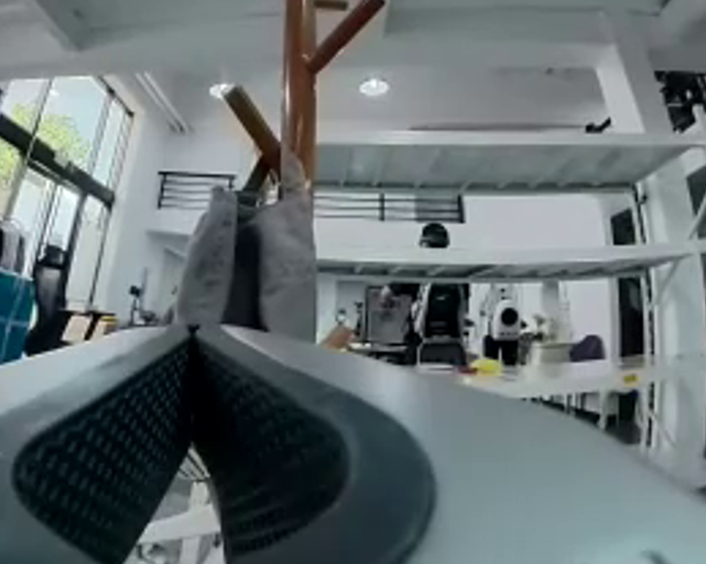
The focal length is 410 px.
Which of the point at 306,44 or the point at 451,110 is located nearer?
the point at 306,44

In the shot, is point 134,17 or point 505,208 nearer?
point 134,17

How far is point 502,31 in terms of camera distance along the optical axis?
7.135 ft

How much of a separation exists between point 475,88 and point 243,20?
6.108 feet

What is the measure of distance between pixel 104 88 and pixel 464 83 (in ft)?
11.704

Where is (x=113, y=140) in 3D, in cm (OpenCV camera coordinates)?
(-254.0, -143.3, 374.4)

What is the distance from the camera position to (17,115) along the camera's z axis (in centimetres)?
290.8

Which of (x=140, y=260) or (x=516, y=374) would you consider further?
(x=140, y=260)

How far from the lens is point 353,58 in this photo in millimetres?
2187

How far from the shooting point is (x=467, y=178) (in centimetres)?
193.7

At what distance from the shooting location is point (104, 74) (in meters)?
2.180

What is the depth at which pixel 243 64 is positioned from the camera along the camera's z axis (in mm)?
2185

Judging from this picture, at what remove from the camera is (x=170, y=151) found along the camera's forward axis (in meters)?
4.141

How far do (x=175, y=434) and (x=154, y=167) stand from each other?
185.48 inches

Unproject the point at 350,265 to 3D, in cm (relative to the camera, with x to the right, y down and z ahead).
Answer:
(-1.1, -6.9, 188.5)

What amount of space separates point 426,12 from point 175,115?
9.392 ft

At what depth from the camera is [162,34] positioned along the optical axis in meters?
2.047
